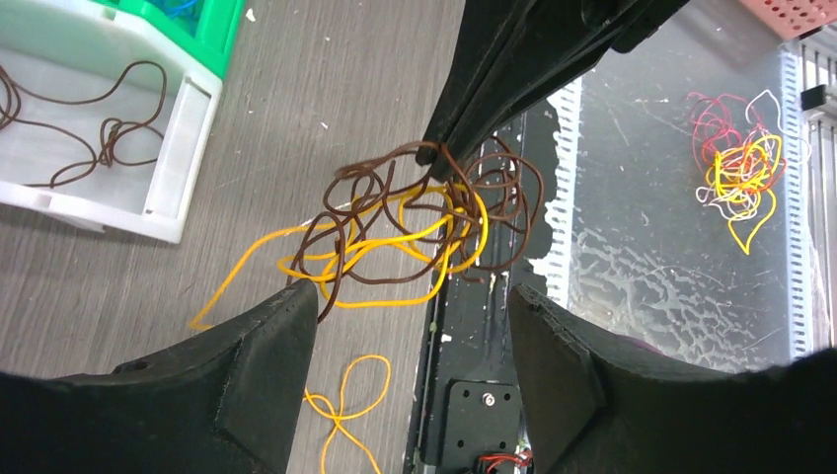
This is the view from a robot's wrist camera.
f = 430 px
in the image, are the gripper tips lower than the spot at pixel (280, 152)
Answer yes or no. Yes.
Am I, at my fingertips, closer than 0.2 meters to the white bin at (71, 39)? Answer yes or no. No.
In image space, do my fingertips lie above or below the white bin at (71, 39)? Below.
